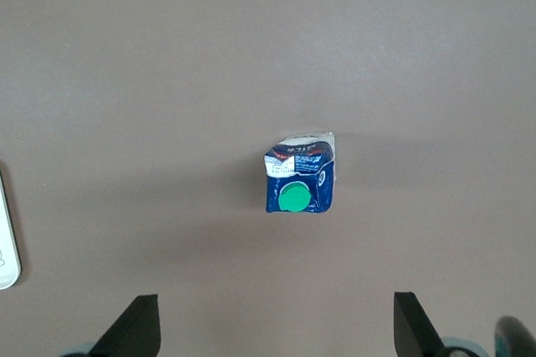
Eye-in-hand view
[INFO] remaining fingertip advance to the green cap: 26.1 cm
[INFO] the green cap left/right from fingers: 0.5 cm right
